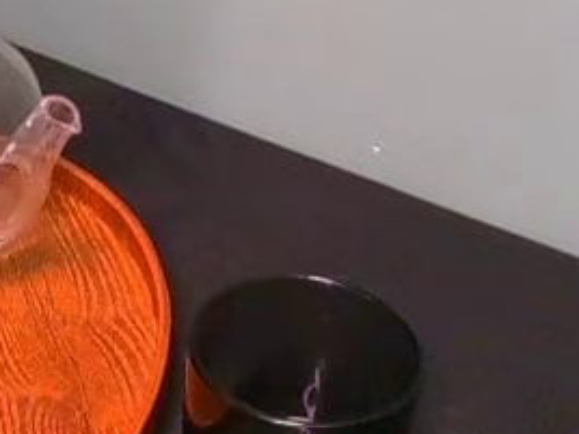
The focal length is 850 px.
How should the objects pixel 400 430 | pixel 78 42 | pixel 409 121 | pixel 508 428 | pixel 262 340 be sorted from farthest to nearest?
pixel 78 42 > pixel 409 121 > pixel 508 428 > pixel 262 340 > pixel 400 430

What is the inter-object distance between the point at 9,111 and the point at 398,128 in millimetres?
204

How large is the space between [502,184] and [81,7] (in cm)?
29.0

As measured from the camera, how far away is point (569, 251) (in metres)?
0.414

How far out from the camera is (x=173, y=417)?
0.284 m

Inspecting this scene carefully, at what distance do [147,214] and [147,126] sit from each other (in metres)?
0.101

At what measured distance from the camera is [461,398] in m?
0.309

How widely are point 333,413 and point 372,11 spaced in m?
0.227

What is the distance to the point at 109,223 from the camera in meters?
0.377

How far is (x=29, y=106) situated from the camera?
32.9 cm

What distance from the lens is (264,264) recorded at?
0.372m

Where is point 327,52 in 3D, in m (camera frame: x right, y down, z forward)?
(0.019, -0.086, 0.450)

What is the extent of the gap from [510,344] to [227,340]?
136 mm

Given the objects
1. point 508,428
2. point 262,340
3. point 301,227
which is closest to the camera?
point 262,340

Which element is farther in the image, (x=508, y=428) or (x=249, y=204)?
(x=249, y=204)

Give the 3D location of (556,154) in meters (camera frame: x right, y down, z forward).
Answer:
(0.123, -0.029, 0.400)

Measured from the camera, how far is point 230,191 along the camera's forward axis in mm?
427

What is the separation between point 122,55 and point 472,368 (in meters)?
0.317

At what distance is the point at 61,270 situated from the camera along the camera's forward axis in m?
0.347

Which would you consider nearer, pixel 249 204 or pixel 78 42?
pixel 249 204

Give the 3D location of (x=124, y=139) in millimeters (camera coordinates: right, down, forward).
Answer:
(-92, -43, 470)

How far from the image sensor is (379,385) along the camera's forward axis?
25.4 cm

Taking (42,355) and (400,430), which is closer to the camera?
(400,430)
